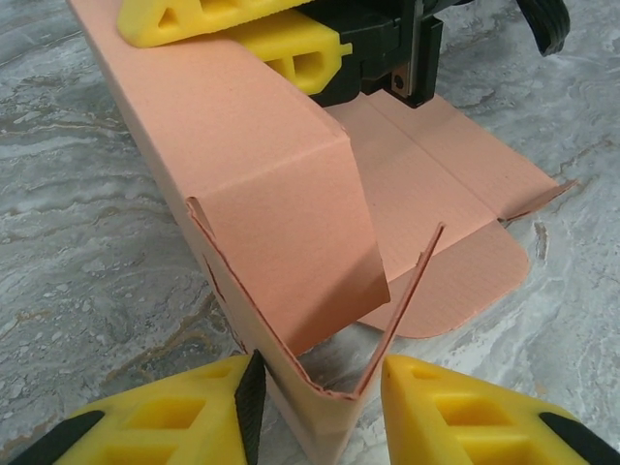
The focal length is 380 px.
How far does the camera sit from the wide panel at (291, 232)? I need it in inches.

3.4 inches.

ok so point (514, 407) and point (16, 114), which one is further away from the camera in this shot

Point (16, 114).

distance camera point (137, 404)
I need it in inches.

2.6 inches.

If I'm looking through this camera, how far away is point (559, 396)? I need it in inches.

5.8 inches.

